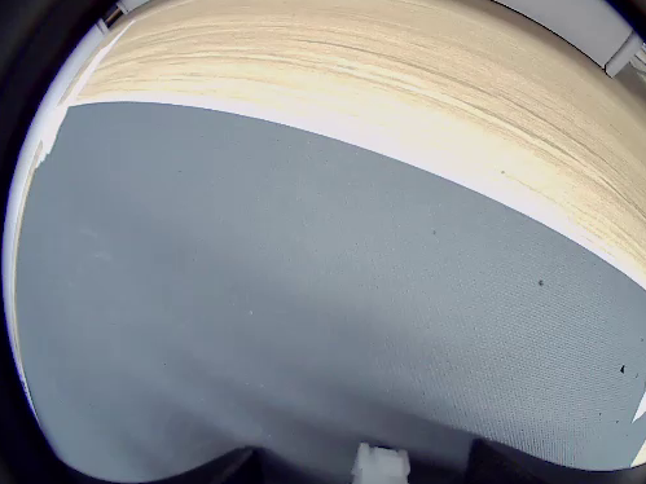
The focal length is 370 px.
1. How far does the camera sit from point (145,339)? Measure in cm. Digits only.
8.7
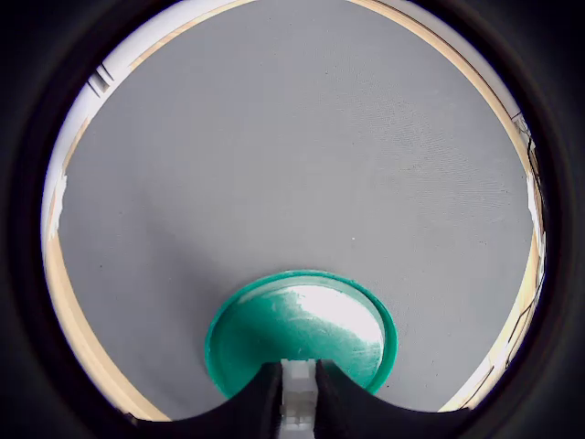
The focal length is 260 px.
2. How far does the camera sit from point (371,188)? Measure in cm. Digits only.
11.0
